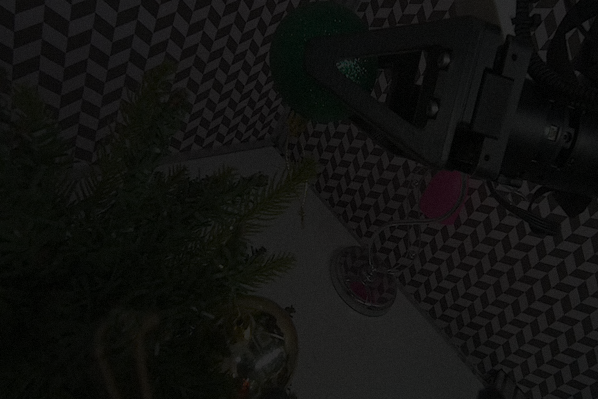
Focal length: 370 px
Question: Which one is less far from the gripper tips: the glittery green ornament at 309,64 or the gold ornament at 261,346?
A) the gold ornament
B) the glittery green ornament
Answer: A)

